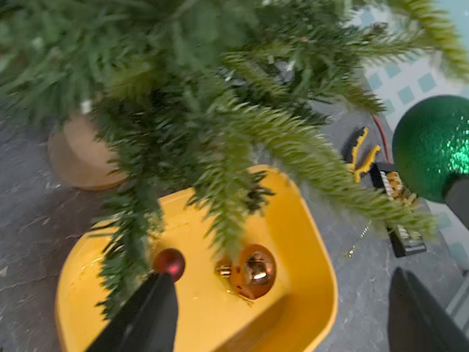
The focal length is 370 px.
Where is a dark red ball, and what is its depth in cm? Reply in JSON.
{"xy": [169, 262], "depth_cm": 32.9}
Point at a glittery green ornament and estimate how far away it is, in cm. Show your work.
Pixel: (447, 134)
Endpoints: (421, 100), (461, 175)
Span in pixels = sqrt((461 - 421)^2 + (175 - 100)^2) = 85 px
Physical span ≈ 4.4 cm
Depth = focal length * physical span / span in pixels = 370 * 4.4 / 85 = 19.2 cm
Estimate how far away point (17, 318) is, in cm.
26.4
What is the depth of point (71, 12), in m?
0.101
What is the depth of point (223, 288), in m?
0.374
